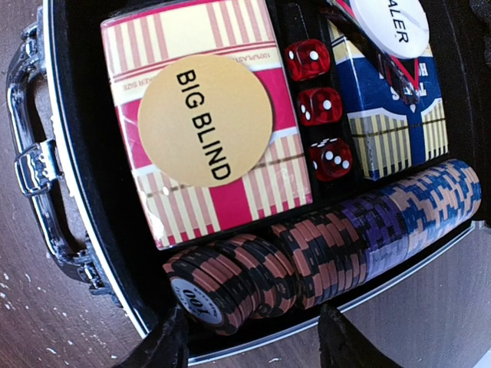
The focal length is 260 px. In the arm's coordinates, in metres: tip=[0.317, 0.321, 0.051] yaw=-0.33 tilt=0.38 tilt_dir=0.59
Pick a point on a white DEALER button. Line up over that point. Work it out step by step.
White DEALER button: at (394, 23)
Spot straight below the gripper: (252, 318)
Offset right in the picture ≈ 0.064 m
Offset up in the picture ≈ 0.121 m
Picture right, in the arm's axes = (cos(yaw), sin(yaw)) = (cos(-0.33), sin(-0.33)) = (0.946, -0.324)
Picture up, in the arm's axes = (-sin(yaw), cos(yaw)) = (0.324, 0.946)
Move = offset right * picture right + offset up * picture up = 0.064 * (0.946, -0.324) + 0.121 * (0.324, 0.946) = (0.100, 0.094) m
New position = tip + move = (0.317, 0.321) + (0.100, 0.094) = (0.417, 0.415) m
Distance to move = sqrt(0.100^2 + 0.094^2) = 0.137 m
Lined up already (within 0.02 m)? 0.137 >= 0.02, so no
